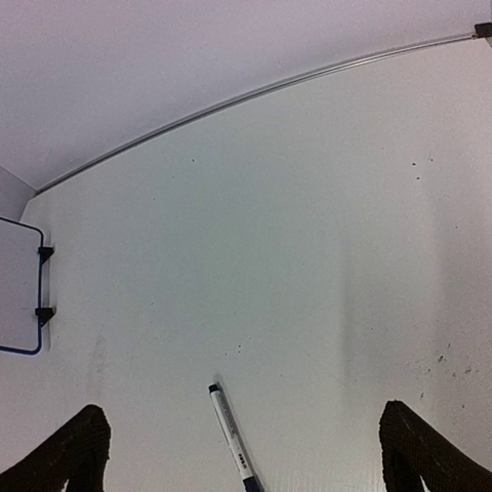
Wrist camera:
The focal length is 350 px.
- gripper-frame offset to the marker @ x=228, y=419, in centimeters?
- 1.8 cm to the left, then 20.4 cm down, then 14.7 cm forward
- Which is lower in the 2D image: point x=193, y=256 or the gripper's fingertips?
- the gripper's fingertips
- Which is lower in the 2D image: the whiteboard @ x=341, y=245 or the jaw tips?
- the jaw tips
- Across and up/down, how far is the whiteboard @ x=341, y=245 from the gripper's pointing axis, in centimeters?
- 9.5 cm to the right, then 6.3 cm down
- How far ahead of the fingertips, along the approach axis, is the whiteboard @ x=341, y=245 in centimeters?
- around 24.4 cm
